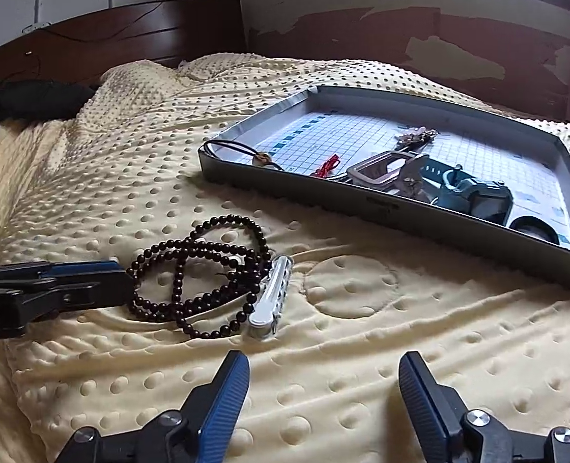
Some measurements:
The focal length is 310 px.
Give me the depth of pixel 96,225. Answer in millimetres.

231 millimeters

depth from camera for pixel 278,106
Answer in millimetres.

381 millimeters

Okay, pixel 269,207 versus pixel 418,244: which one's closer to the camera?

pixel 418,244

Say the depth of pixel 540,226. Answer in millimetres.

188 millimeters

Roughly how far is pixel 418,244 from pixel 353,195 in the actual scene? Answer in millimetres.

53 millimeters

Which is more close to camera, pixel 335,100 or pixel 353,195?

pixel 353,195

